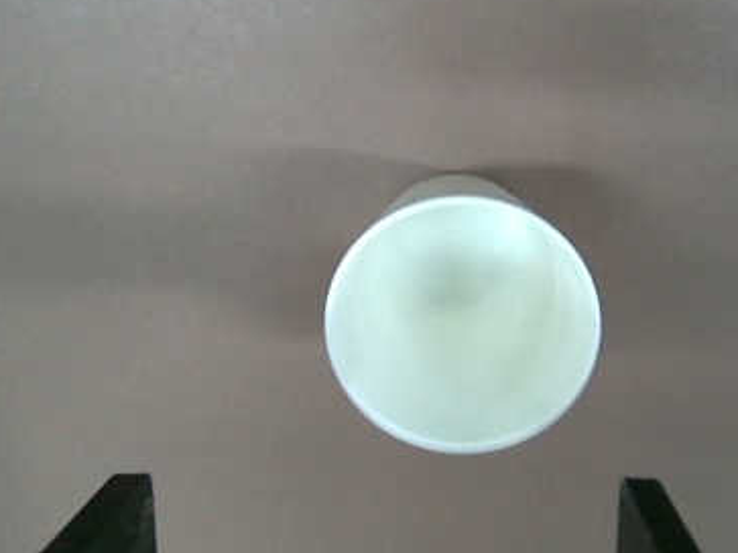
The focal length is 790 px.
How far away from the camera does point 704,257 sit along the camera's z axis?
29.2cm

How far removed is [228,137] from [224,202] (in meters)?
0.025

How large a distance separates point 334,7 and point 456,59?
4.7 cm

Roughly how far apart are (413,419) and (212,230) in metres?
0.116

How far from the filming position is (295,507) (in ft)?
1.118

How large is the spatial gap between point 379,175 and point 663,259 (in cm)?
11.3

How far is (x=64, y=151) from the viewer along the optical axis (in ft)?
0.981

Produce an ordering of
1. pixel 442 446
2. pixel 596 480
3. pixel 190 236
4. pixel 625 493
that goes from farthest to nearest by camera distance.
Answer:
1. pixel 596 480
2. pixel 190 236
3. pixel 442 446
4. pixel 625 493

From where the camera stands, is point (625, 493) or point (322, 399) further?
point (322, 399)

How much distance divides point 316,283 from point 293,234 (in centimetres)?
2.1

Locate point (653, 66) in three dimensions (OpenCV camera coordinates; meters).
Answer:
(0.102, -0.076, 0.271)

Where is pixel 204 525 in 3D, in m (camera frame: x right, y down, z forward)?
(-0.069, 0.105, 0.347)

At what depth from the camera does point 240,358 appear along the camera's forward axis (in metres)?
0.321

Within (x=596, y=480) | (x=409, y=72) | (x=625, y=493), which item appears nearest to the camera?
(x=625, y=493)

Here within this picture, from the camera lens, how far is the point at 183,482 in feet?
1.118

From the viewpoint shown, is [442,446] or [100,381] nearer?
[442,446]

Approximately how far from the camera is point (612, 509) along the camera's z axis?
13.00 inches

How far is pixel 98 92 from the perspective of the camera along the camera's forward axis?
0.954 ft

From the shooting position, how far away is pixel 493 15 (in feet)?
0.888

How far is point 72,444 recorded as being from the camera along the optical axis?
33.9 cm

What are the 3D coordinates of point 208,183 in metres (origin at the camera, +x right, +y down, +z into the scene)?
(-0.060, -0.035, 0.299)

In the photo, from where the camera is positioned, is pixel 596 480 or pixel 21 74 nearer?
pixel 21 74

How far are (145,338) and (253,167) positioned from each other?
0.272 feet
